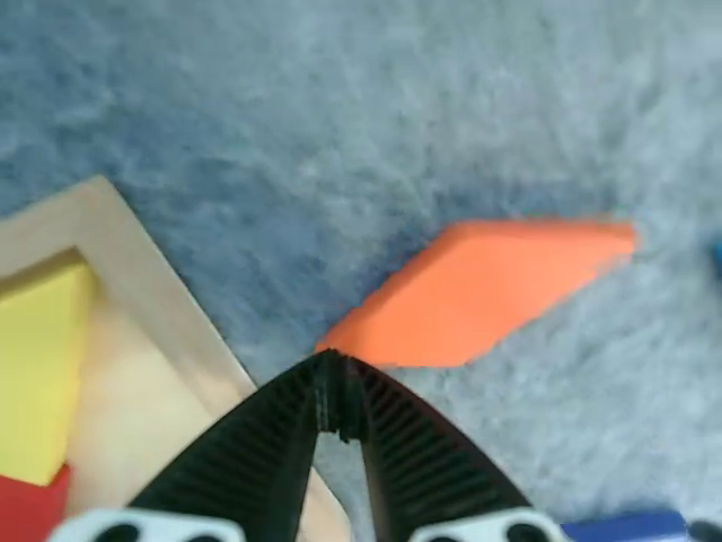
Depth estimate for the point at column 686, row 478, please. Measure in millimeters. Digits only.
147
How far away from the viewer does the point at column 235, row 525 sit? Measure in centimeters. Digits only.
7.5
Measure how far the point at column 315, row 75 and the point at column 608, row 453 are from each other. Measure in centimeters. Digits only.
12.4
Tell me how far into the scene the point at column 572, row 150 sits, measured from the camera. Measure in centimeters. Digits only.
10.1
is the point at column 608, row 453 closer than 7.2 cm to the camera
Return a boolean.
false
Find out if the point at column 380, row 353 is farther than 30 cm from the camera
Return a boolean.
false
